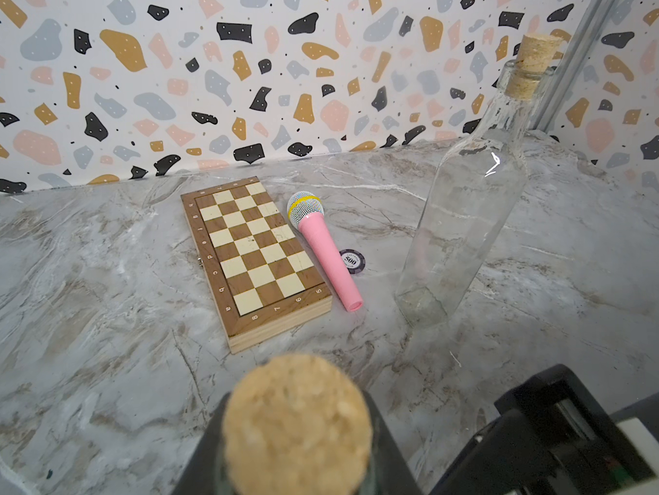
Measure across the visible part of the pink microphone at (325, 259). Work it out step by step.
Physical span ≈ 16.3 cm
Opposite edges: (297, 192), (347, 311)
Apparent span = √((347 - 297)² + (311 - 192)²) = 129 px
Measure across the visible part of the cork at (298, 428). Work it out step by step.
Physical span ≈ 3.3 cm
Opposite edges: (222, 428), (371, 428)
Apparent span = 371 - 222 = 149 px
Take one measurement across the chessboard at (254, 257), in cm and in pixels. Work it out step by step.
Physical span ≈ 11.9 cm
Opposite edges: (206, 274), (300, 242)
Apparent span = √((300 - 206)² + (274 - 242)²) = 99 px
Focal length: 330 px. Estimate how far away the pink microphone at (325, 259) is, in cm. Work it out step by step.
Depth = focal length · physical span / apparent span = 330 · 16.3 / 129 = 41.7 cm
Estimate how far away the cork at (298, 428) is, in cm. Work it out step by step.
Depth = focal length · physical span / apparent span = 330 · 3.3 / 149 = 7.3 cm
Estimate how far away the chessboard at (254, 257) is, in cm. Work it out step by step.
Depth = focal length · physical span / apparent span = 330 · 11.9 / 99 = 39.7 cm
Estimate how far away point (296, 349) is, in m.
0.351
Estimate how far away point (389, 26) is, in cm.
54.1
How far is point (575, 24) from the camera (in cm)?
62.9
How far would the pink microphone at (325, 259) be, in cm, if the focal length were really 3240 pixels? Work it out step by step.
Depth = focal length · physical span / apparent span = 3240 · 16.3 / 129 = 409.4 cm
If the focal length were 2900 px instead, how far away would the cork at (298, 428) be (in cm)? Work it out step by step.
Depth = focal length · physical span / apparent span = 2900 · 3.3 / 149 = 64.2 cm
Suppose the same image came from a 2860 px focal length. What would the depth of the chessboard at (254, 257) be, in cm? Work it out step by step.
Depth = focal length · physical span / apparent span = 2860 · 11.9 / 99 = 343.8 cm
